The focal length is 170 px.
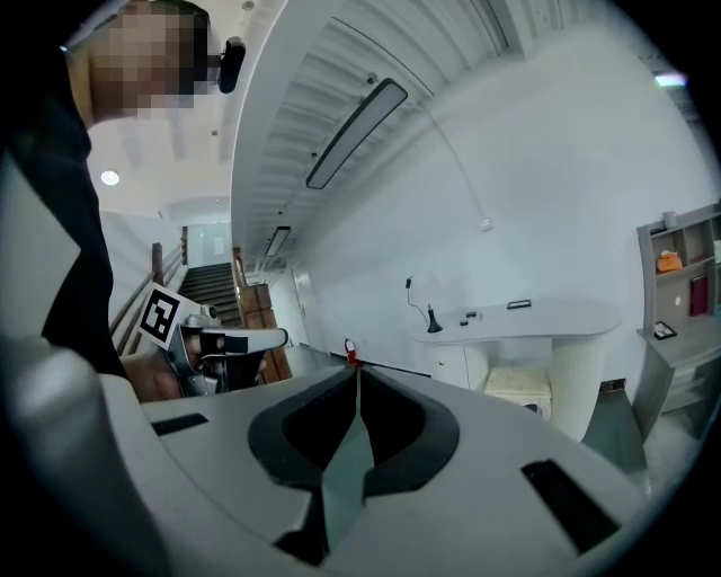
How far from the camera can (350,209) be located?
2.119m

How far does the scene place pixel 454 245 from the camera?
123.4cm

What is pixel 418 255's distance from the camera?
4.968ft

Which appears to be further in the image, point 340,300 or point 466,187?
point 340,300

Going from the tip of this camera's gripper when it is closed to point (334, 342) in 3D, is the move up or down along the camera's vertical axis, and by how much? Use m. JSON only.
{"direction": "down", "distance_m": 1.019}

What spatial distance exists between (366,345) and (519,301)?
6.404 feet

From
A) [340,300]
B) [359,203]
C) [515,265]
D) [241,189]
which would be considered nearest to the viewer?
[515,265]

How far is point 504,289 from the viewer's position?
1.001m

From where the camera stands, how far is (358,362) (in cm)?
253.4

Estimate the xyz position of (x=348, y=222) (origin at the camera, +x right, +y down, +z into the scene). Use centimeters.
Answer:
(-18.3, -87.2, 220.6)

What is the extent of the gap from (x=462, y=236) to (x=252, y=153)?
5.921 feet

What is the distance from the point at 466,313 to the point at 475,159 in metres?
1.137

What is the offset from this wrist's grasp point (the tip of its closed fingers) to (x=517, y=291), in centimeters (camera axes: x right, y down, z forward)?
(107.3, -2.5, 82.2)

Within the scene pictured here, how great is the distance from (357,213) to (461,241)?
4.322 ft

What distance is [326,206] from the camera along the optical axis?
2567 millimetres

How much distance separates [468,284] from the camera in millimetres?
1206

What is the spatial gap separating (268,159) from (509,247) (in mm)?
2240

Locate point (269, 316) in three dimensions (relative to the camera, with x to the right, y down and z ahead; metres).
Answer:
(-0.566, 0.177, 0.960)

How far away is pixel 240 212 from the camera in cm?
176.7

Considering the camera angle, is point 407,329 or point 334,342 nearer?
point 407,329

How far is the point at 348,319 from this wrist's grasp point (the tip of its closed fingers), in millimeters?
2590

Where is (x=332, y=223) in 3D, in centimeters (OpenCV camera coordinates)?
(-45.1, -97.5, 250.0)

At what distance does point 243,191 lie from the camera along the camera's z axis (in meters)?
1.427

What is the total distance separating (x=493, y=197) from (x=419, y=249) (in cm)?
74.1

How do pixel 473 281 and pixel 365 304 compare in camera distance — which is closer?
pixel 473 281

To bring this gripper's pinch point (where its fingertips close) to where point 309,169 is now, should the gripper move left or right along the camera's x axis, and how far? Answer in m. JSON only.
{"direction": "left", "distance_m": 0.615}

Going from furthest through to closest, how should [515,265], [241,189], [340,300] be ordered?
[340,300] → [241,189] → [515,265]
